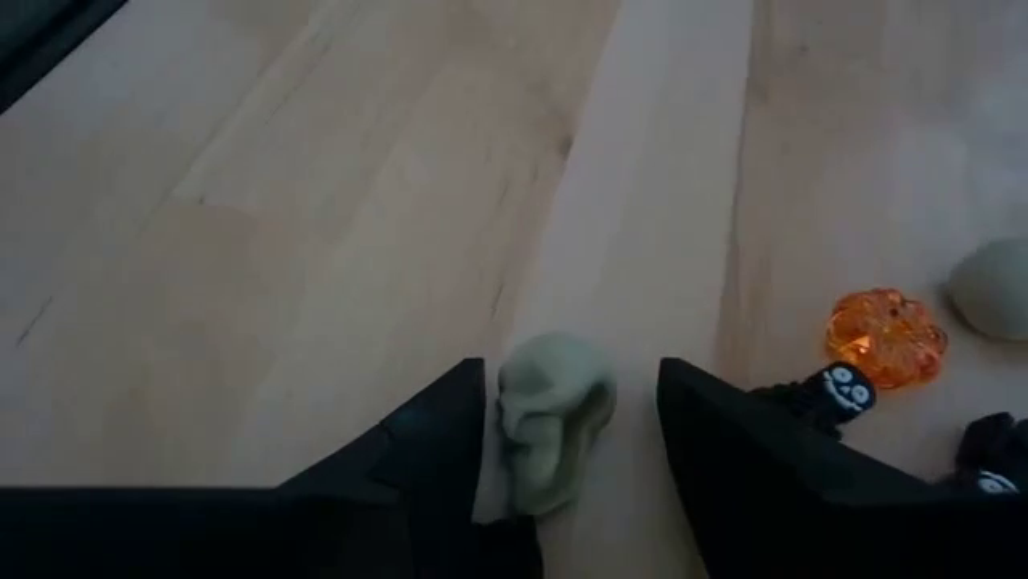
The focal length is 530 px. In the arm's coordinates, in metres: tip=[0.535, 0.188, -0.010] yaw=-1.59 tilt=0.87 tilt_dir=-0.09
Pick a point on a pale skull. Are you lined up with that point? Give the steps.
Pale skull: at (553, 420)
Going straight down, the gripper lands at: (567, 382)
Offset right in the picture ≈ -0.004 m
Offset up in the picture ≈ -0.011 m
Picture right, in the arm's axes = (cos(yaw), sin(yaw)) = (cos(-1.59), sin(-1.59)) = (-0.019, -1.000)
Picture up, in the arm's axes = (-sin(yaw), cos(yaw)) = (1.000, -0.019)
Move = offset right · picture right + offset up · picture up = -0.004 · (-0.019, -1.000) + (-0.011) · (1.000, -0.019) = (-0.011, 0.004) m
Goal = tip + move = (0.535, 0.188) + (-0.011, 0.004) = (0.524, 0.192) m
Distance to move = √((-0.011)² + 0.004²) = 0.012 m
Lined up (within 0.02 m)? 0.012 < 0.02, so yes
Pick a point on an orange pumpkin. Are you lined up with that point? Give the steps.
Orange pumpkin: at (887, 335)
Going straight down, the gripper lands at: (567, 382)
Offset right in the picture ≈ 0.066 m
Offset up in the picture ≈ 0.008 m
Picture right, in the arm's axes = (cos(yaw), sin(yaw)) = (cos(-1.59), sin(-1.59)) = (-0.019, -1.000)
Picture up, in the arm's axes = (-sin(yaw), cos(yaw)) = (1.000, -0.019)
Move = offset right · picture right + offset up · picture up = 0.066 · (-0.019, -1.000) + 0.008 · (1.000, -0.019) = (0.007, -0.066) m
Goal = tip + move = (0.535, 0.188) + (0.007, -0.066) = (0.542, 0.122) m
Distance to move = √(0.007² + (-0.066)²) = 0.066 m
Lined up (within 0.02 m)? 0.066 ≥ 0.02, so no
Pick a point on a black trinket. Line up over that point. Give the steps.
Black trinket: at (836, 394)
Going straight down, the gripper lands at: (567, 382)
Offset right in the picture ≈ 0.048 m
Offset up in the picture ≈ -0.006 m
Picture right, in the arm's axes = (cos(yaw), sin(yaw)) = (cos(-1.59), sin(-1.59)) = (-0.019, -1.000)
Picture up, in the arm's axes = (-sin(yaw), cos(yaw)) = (1.000, -0.019)
Move = offset right · picture right + offset up · picture up = 0.048 · (-0.019, -1.000) + (-0.006) · (1.000, -0.019) = (-0.007, -0.048) m
Goal = tip + move = (0.535, 0.188) + (-0.007, -0.048) = (0.528, 0.140) m
Distance to move = √((-0.007)² + (-0.048)²) = 0.049 m
Already lined up (within 0.02 m)? 0.049 ≥ 0.02, so no
